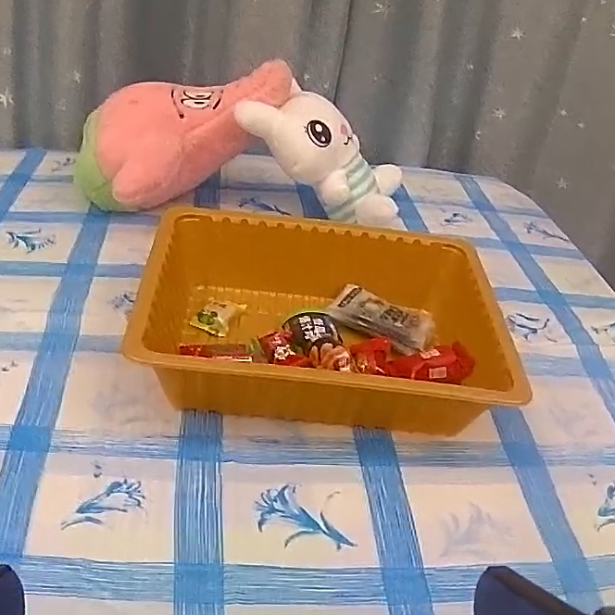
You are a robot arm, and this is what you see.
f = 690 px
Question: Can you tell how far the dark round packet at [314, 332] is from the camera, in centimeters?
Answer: ~53.2 centimeters

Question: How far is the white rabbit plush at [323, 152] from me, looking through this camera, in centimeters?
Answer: ~64.1 centimeters

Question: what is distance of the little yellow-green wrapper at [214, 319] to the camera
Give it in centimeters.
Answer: ~54.7 centimeters

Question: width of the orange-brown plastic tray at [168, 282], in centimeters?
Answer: ~27.1 centimeters

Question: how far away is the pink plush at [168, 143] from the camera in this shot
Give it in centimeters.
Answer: ~63.9 centimeters

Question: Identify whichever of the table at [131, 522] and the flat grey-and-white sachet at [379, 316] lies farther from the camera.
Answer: The flat grey-and-white sachet

